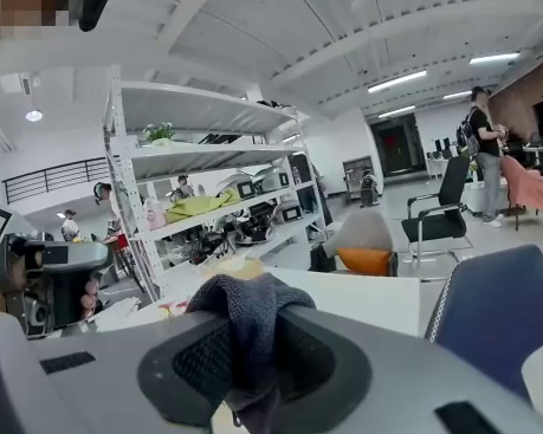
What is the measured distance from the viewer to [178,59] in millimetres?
1370

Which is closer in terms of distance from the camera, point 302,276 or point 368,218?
point 302,276

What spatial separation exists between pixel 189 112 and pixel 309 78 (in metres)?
2.804

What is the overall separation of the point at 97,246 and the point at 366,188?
186.92 inches

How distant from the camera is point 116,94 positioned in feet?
2.057

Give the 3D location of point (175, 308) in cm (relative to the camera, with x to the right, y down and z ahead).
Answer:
(-15.5, 15.0, 25.0)

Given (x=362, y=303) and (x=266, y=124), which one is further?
(x=266, y=124)

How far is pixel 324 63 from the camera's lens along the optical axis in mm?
2192

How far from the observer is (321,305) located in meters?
0.426

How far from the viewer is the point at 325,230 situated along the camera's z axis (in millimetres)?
2255

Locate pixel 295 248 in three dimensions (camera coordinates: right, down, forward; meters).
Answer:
(0.343, 0.459, 2.546)

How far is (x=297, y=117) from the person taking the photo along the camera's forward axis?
2095 mm

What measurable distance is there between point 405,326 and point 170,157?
50.38 inches

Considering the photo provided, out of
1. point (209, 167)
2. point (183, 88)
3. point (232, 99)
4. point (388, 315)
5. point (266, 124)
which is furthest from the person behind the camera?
point (266, 124)

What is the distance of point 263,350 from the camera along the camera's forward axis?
0.273 ft

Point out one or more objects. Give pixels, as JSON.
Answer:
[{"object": "cloth", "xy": [250, 304]}]

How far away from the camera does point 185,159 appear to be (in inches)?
45.36

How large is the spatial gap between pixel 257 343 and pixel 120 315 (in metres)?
1.996
